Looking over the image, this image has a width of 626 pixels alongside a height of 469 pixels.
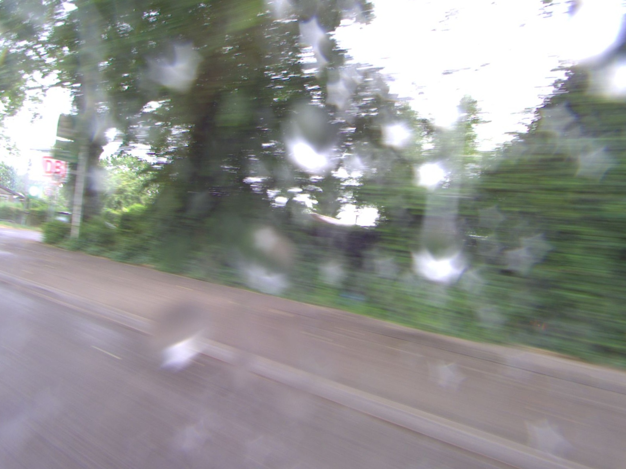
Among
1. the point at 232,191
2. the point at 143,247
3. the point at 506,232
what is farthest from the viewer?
the point at 143,247

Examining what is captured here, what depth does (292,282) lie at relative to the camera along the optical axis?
978 cm

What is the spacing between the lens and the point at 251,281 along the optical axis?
34.0ft

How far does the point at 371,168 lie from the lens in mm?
12849

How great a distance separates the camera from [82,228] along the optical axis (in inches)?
586

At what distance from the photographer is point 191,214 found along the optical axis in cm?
1182

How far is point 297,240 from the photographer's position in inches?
435

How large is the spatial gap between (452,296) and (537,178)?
2.52 m

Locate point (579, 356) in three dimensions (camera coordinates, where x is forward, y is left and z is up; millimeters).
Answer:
(6589, -4555, -2008)

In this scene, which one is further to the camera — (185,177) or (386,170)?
(386,170)

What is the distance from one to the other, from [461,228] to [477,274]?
8.26 feet

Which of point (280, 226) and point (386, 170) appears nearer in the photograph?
point (280, 226)

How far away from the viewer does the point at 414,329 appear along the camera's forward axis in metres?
7.56

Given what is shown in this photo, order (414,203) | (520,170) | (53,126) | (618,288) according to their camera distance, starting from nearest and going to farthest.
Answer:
(618,288) < (520,170) < (414,203) < (53,126)

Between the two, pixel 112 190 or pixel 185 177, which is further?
pixel 112 190

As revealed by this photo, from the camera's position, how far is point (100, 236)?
14.3 metres

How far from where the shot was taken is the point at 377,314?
852 centimetres

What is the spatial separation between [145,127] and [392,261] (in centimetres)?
602

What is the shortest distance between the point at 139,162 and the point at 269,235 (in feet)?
22.7

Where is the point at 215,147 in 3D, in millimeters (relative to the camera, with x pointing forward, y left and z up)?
(10729, 2705, 2299)

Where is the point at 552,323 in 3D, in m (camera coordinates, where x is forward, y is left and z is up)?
(6.92, -4.29, -1.53)

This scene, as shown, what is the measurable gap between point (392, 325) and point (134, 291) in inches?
216

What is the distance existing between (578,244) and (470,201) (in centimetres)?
198
